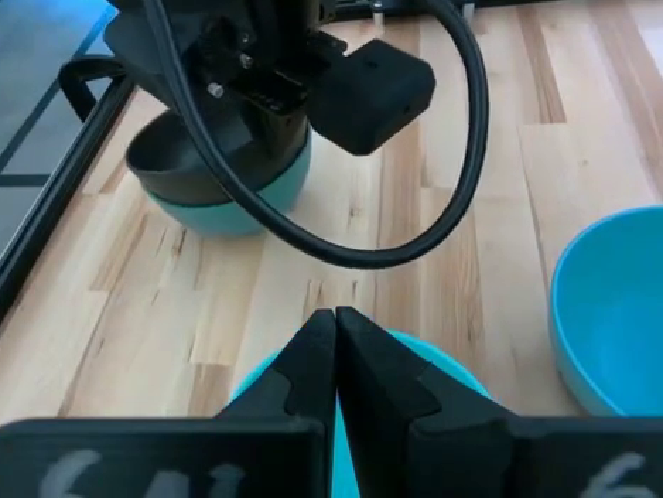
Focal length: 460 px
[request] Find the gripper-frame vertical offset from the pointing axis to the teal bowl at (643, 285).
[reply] Down: 64 mm
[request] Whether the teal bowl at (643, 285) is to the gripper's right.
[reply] Yep
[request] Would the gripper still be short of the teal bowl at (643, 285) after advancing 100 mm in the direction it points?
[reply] Yep
